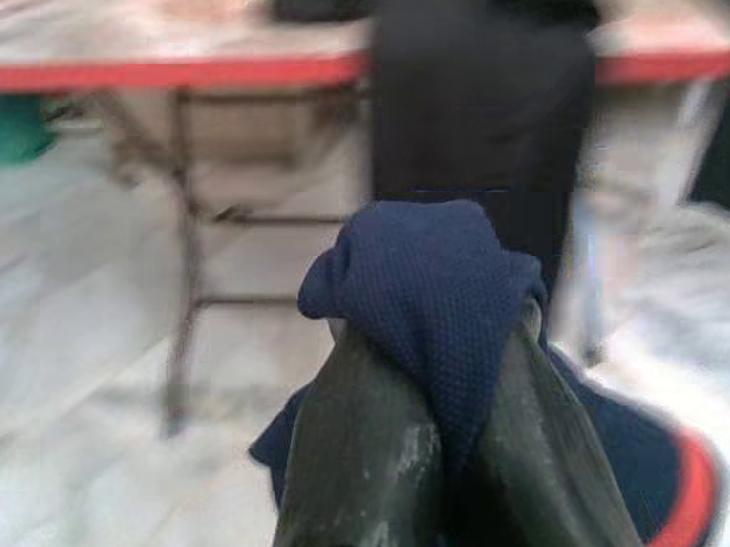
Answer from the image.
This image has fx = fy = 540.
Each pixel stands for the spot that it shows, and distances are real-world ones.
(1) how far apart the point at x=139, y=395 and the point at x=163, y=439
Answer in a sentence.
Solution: The real-world distance between the point at x=139, y=395 and the point at x=163, y=439 is approximately 0.101 metres.
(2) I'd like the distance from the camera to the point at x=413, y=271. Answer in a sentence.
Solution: In this image, the depth of the point at x=413, y=271 is roughly 0.067 metres.
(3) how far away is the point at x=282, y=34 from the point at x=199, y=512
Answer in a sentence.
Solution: Taking depth into account, the point at x=199, y=512 and the point at x=282, y=34 are 0.679 metres apart.
